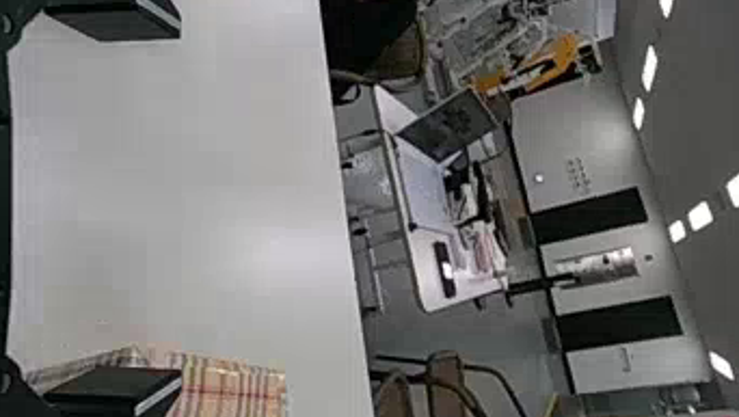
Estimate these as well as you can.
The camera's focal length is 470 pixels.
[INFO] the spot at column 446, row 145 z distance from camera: 1.38 metres
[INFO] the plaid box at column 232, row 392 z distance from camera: 0.23 metres
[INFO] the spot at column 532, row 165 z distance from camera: 8.52 metres
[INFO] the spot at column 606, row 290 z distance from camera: 8.42 metres
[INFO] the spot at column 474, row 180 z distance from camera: 1.49 metres
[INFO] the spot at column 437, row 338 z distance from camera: 3.31 metres
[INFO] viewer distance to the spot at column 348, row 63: 1.46 metres
